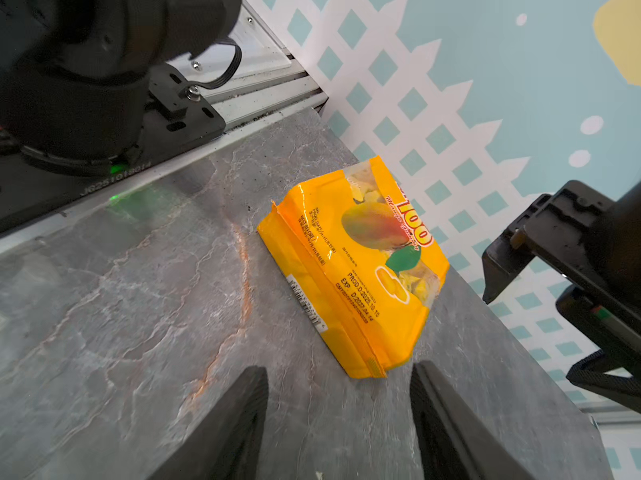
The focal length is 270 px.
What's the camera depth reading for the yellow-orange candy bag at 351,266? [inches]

7.4 in

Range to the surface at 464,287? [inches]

15.8 in

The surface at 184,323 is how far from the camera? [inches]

6.6 in

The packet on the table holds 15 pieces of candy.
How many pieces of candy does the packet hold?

The packet holds 15 pieces of candy.

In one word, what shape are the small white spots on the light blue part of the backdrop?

Round

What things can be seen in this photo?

There is a yellow-orange packet with a mango picture, black robot arm parts, dark gripper fingers, and a patterned backdrop on a grey surface.

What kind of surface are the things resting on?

A grey marble-patterned tabletop

